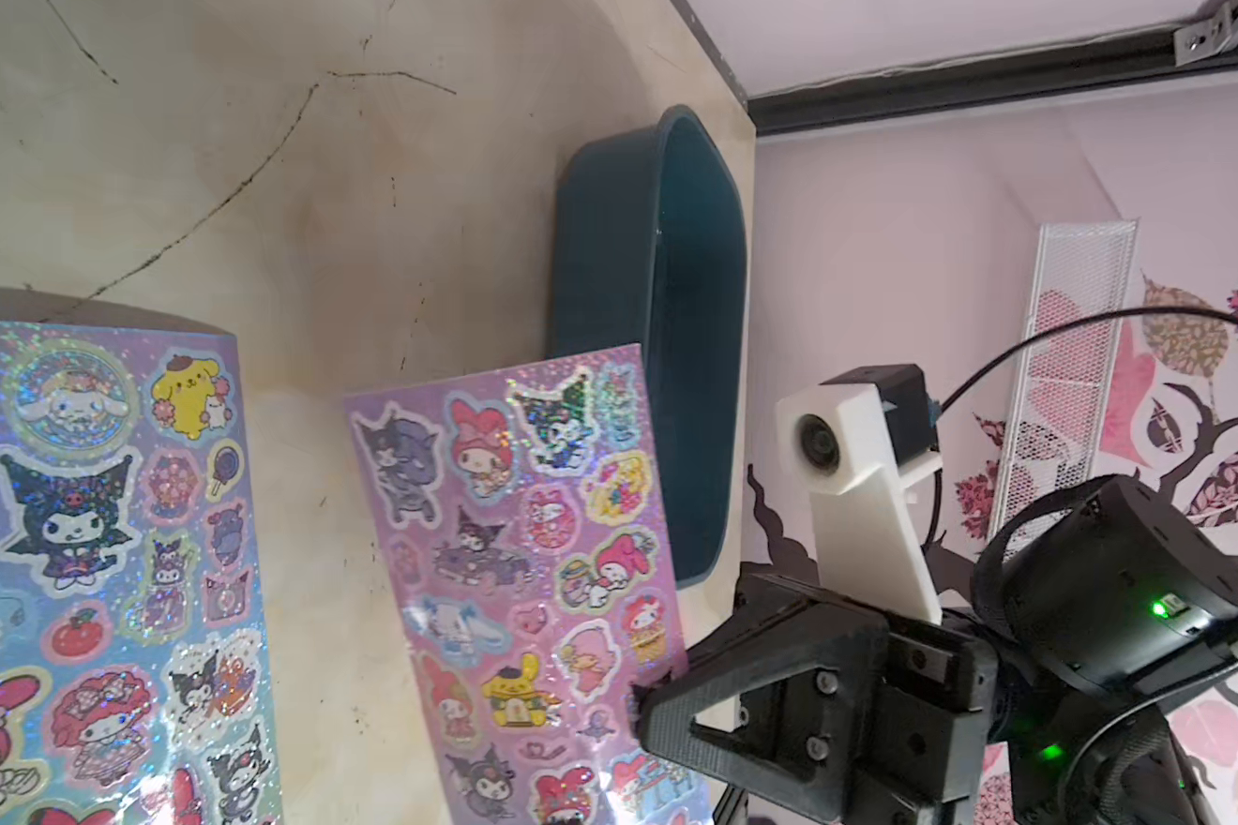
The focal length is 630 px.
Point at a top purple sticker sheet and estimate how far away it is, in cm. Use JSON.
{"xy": [508, 461], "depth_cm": 15.6}
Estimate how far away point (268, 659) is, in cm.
20.5
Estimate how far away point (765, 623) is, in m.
0.216
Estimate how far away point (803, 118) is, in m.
0.689
